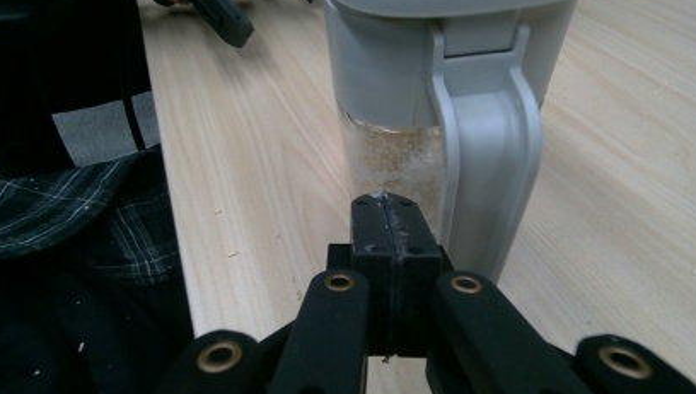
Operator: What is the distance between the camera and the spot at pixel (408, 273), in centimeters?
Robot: 7.5 cm
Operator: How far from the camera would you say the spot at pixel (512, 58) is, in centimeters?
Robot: 8.9 cm
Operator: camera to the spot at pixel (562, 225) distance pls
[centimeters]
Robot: 16.9 cm
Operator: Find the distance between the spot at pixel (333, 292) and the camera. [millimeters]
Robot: 68 mm
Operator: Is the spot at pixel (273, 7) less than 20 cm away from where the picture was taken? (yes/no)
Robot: No
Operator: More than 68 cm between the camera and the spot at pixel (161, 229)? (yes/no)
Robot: No
